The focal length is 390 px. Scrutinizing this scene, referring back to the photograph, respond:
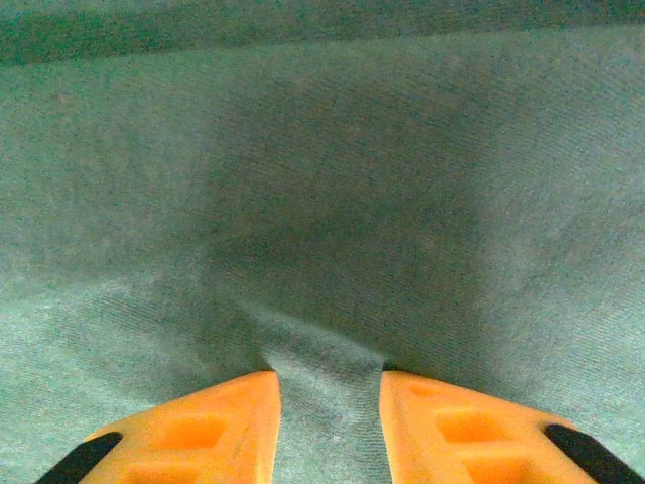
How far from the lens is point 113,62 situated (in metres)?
0.07

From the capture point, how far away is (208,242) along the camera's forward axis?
8.0 cm

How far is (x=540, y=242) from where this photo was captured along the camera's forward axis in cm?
8.0

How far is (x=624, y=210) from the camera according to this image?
78 millimetres

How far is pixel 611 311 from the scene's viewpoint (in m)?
0.09

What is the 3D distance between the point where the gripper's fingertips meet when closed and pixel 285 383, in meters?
0.01

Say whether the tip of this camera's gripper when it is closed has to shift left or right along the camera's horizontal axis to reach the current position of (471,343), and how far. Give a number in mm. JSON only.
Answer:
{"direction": "right", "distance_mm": 30}

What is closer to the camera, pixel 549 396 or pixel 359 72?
pixel 359 72

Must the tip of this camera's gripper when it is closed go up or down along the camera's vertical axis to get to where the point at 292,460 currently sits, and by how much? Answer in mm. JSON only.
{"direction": "down", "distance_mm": 20}

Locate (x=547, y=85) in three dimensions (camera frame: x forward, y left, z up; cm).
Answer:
(6.9, -3.9, 2.8)

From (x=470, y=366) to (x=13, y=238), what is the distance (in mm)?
102

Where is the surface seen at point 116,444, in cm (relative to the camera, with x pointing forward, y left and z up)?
(6.0, 3.3, -3.1)

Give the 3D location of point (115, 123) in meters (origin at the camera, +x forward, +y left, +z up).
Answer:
(0.073, 0.040, 0.022)

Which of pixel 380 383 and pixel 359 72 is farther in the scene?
pixel 380 383

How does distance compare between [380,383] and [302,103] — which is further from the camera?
[380,383]

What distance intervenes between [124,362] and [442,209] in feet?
0.26

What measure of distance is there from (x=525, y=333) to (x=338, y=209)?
0.05 meters

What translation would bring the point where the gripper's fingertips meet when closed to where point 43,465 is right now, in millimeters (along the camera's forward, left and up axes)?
(8, 76, -24)

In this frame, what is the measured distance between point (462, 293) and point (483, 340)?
13 millimetres

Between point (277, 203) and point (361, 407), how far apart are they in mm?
51

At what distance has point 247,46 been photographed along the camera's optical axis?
0.07 metres

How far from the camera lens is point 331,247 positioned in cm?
8.0

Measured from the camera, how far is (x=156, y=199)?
0.08 metres

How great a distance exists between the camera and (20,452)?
10.1cm
